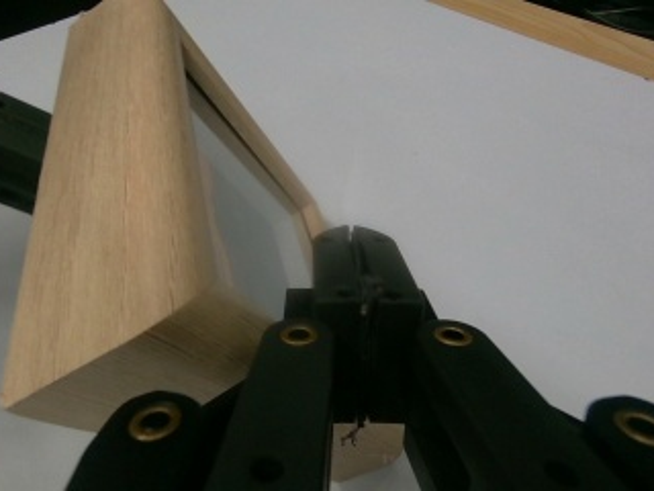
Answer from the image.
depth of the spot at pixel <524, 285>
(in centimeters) Close to 19.8cm.
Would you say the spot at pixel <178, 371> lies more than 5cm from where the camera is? Yes
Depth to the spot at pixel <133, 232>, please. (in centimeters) I'd estimate 8.5cm.
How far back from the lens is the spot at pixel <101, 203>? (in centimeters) Depth: 9.1cm.
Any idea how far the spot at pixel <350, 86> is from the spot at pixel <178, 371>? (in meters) Roughly 0.269m.
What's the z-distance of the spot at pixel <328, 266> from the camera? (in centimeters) It's about 9.0cm away.
